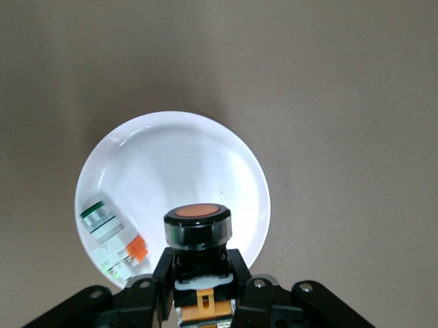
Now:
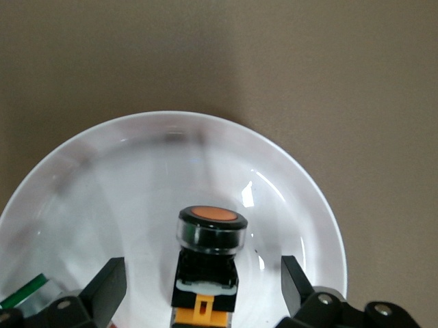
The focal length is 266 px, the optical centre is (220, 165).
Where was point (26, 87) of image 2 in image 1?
[91, 99]
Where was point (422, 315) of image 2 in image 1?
[327, 234]
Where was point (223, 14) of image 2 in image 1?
[200, 54]
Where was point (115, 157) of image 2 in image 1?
[140, 137]
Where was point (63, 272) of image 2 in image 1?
[112, 202]
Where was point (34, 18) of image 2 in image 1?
[96, 61]
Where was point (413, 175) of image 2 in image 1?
[318, 146]
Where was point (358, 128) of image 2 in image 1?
[282, 118]
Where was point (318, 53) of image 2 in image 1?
[256, 75]
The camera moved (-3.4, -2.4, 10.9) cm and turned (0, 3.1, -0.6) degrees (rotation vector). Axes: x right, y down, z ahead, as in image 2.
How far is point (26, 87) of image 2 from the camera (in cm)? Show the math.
Same point in image 1: (91, 99)
Lens distortion: small
Without the rotation = (91, 99) rotated by (0, -3.1, 0.6) degrees = (73, 96)
Disparity in x = 73 - 26 = 47 px
Pixels from centre = 73 - 220 = -147 px
Depth = (focal length * move right - pixels from centre * move ahead) / disparity = (266 * (-3.4) - (-147) * 10.9) / 47 = (-904.4 - (-1602.3)) / 47 = 697.9 / 47 = 14.8 cm
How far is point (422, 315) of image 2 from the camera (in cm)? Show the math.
Same point in image 1: (327, 234)
Lens distortion: small
Without the rotation = (327, 234) rotated by (0, -3.1, 0.6) degrees = (310, 234)
Disparity in x = 310 - 422 = -112 px
Pixels from centre = 310 - 220 = 90 px
Depth = (focal length * move right - pixels from centre * move ahead) / disparity = (266 * (-3.4) - 90 * 10.9) / (-112) = (-904.4 - 981) / (-112) = -1885.4 / (-112) = 16.8 cm
